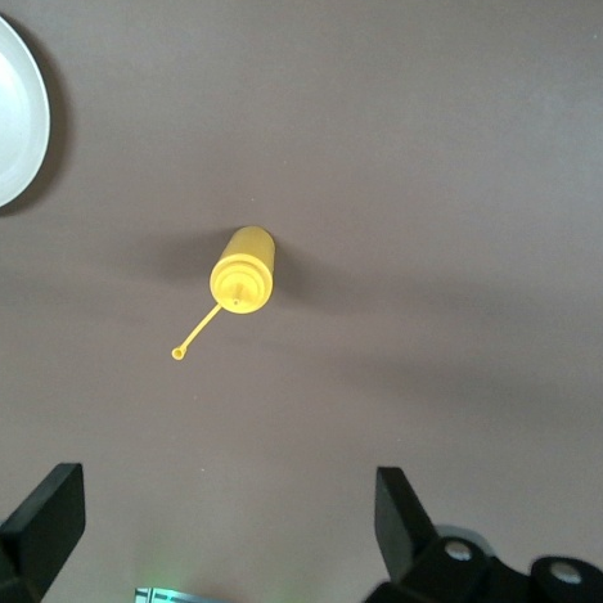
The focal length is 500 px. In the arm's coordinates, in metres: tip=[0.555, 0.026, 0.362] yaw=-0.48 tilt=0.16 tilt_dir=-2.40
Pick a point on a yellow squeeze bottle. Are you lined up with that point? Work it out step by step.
Yellow squeeze bottle: pixel (242, 274)
Going straight down, the gripper lands at: (264, 301)
Offset right in the image ~ -0.016 m
Offset up in the image ~ 0.022 m
Image right, in the arm's axes = (cos(yaw), sin(yaw)) = (cos(-0.48), sin(-0.48)) = (0.887, -0.462)
Image up, in the arm's axes = (-sin(yaw), cos(yaw)) = (0.462, 0.887)
Move = offset right * image right + offset up * image up = -0.016 * (0.887, -0.462) + 0.022 * (0.462, 0.887) = (-0.004, 0.027) m
New position = tip + move = (0.555, 0.026) + (-0.004, 0.027) = (0.551, 0.053) m
Distance to move = sqrt((-0.004)**2 + 0.027**2) = 0.027 m
Lined up (within 0.02 m)? 0.027 >= 0.02, so no
